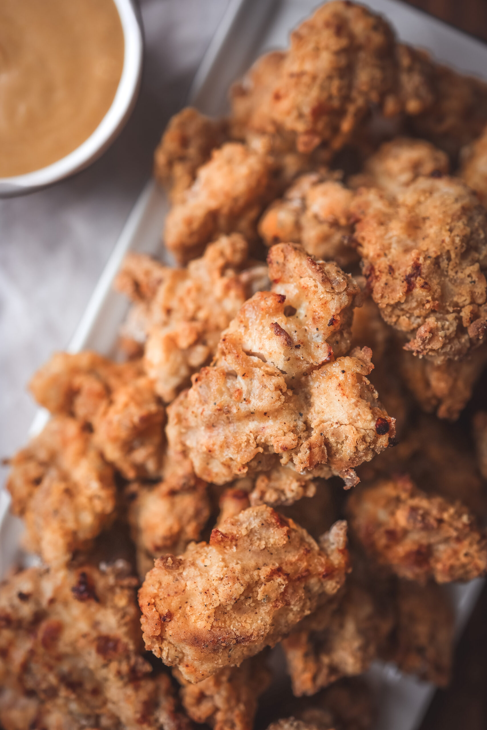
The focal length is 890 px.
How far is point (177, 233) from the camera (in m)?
0.27
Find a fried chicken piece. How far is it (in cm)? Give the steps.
Position in the image: (267, 373)
Edges: (230, 480), (339, 270)
Size in the image = sqrt((339 - 230)^2 + (480 - 270)^2) = 237 px
Physical size: about 5.8 cm
Depth = focal length * physical size / size in the image = 890 * 5.8 / 237 = 21.8 cm
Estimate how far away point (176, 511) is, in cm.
24.9
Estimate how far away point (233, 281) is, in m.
0.25
